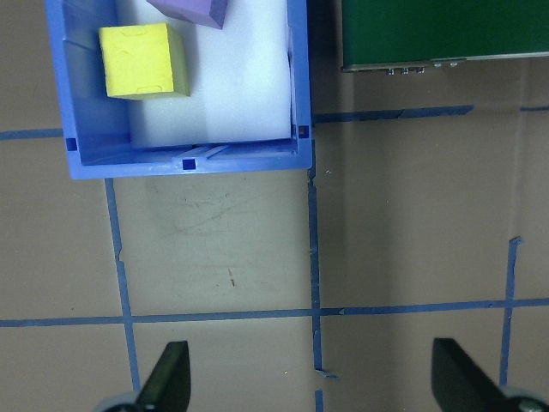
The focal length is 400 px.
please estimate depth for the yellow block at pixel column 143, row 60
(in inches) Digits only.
14.3
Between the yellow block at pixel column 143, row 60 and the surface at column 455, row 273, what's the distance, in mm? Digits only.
421
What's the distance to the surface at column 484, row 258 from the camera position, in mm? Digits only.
479
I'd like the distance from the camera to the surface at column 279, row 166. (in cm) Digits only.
32.6
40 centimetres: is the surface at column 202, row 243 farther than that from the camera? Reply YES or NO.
YES.
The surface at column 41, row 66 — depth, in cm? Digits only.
44.3
